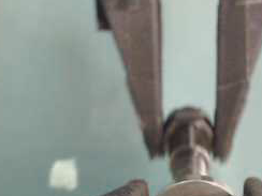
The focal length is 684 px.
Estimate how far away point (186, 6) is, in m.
0.410
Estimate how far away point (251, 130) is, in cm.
36.3
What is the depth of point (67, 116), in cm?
34.0
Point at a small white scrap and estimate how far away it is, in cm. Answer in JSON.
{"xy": [63, 172], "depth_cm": 31.8}
